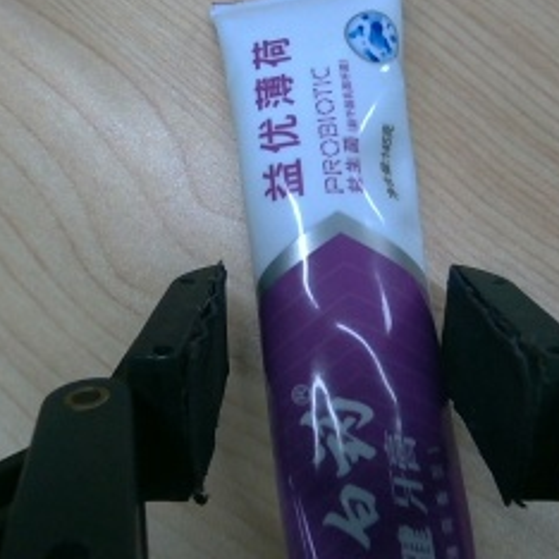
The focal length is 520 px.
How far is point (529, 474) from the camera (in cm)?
6.9
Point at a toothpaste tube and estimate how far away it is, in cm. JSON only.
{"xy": [373, 502], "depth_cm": 7.9}
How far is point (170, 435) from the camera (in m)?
0.070
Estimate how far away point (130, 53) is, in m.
0.128
